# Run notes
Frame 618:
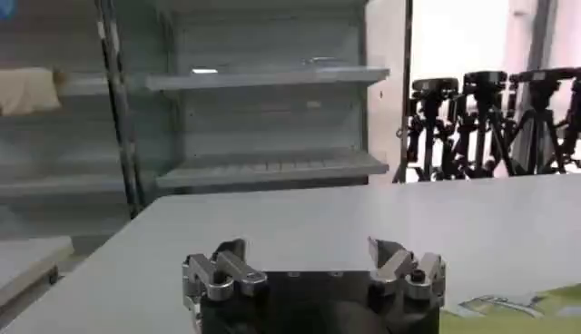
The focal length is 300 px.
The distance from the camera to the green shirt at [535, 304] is 0.3 meters.
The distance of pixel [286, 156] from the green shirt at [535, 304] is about 1.2 meters.
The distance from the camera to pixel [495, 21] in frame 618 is 1.7 meters.
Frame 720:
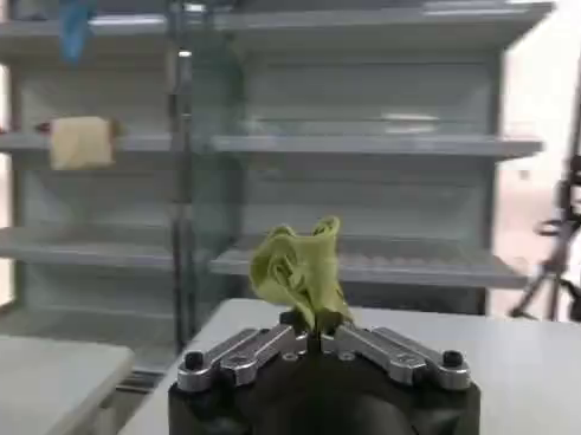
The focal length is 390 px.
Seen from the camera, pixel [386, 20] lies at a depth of 1.0 meters.
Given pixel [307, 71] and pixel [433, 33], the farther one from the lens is pixel [307, 71].
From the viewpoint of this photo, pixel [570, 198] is 0.9 meters away.
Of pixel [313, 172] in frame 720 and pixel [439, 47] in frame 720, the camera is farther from pixel [313, 172] in frame 720.
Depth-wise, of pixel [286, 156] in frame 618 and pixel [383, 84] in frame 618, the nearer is pixel [383, 84] in frame 618.
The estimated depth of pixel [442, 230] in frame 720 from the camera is 1.4 meters.
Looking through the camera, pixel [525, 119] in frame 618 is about 1.4 meters away.
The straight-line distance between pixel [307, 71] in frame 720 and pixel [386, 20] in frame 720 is 0.4 meters.
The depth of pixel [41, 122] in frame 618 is 1.4 meters.
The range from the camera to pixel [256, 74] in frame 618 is 1.1 meters.
